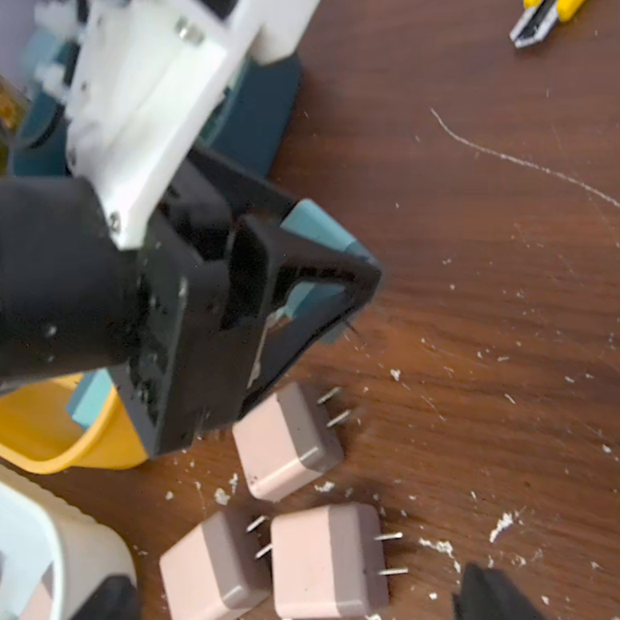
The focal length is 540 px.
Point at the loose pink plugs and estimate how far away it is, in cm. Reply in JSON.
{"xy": [330, 561], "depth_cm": 23.6}
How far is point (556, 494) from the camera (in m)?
0.225
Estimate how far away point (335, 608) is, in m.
0.228
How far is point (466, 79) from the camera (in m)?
0.338
